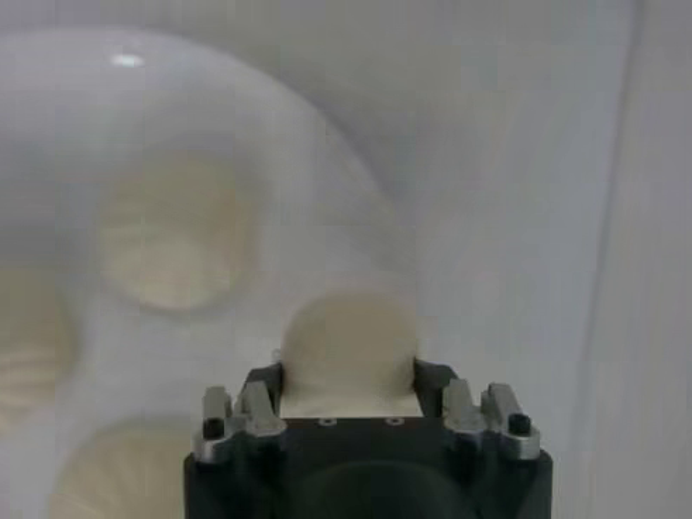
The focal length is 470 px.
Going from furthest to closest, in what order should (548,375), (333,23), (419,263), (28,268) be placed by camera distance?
(548,375)
(419,263)
(333,23)
(28,268)

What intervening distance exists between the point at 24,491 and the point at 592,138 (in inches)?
17.78

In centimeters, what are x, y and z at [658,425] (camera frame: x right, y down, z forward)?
(28.5, 15.1, 42.7)

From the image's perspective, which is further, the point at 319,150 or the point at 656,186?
the point at 656,186

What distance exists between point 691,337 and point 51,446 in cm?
52.1

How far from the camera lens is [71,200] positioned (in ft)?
0.75

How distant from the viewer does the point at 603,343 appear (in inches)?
15.47

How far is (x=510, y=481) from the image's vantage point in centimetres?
13.9

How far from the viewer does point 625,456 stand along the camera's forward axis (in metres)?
0.41

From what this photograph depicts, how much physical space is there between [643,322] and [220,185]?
1.228 feet

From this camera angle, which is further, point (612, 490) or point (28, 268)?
point (612, 490)

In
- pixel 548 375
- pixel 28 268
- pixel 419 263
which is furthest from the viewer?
pixel 548 375

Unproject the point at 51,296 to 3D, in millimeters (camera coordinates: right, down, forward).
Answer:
(-149, 19, 227)

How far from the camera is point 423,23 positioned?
316 mm

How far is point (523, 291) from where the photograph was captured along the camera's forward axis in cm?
36.2

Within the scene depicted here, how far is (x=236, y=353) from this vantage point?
0.27 m

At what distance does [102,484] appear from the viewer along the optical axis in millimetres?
239

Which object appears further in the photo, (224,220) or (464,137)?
(464,137)

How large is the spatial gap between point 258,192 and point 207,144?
0.123ft

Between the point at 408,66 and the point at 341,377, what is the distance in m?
0.21

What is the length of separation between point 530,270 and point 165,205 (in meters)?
0.27

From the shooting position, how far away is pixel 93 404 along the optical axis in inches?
9.38

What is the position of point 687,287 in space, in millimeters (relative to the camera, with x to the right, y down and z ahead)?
(314, 25, 436)
